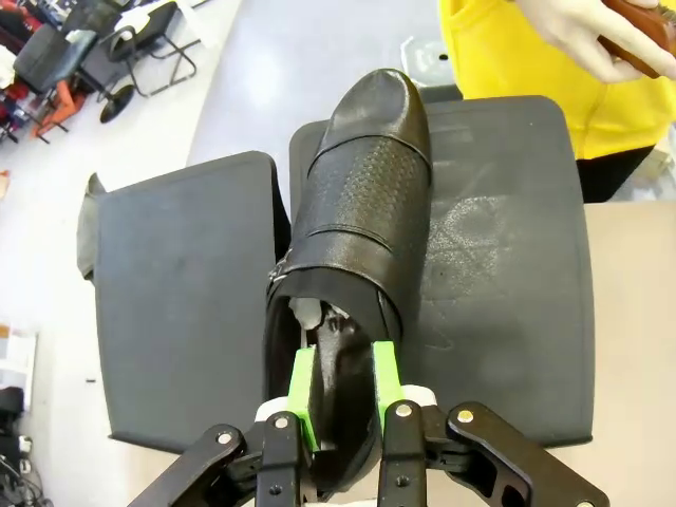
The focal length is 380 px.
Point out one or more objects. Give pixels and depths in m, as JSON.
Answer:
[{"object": "black stand", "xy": [180, 285], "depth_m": 0.304}]

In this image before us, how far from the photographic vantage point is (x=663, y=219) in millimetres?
287

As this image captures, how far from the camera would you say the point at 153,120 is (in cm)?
208.1

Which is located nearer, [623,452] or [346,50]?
[623,452]

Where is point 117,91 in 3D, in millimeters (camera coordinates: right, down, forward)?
(-1671, -1255, 2325)

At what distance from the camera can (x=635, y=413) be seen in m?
0.245

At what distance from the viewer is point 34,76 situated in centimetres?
182.3

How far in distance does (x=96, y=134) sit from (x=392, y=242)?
114.89 inches

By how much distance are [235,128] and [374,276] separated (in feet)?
6.076

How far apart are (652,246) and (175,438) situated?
480 mm

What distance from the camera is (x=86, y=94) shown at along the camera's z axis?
262.8cm

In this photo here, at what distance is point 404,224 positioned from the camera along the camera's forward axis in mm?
204

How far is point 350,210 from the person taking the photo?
20.1 cm

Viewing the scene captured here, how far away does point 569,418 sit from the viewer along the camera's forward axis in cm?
21.3

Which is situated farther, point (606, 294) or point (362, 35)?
point (362, 35)

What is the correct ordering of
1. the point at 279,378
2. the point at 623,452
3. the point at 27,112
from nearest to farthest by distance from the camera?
the point at 279,378, the point at 623,452, the point at 27,112

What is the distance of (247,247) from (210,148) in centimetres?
173.0

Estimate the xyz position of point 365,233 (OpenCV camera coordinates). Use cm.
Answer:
(1.2, -1.3, 19.0)
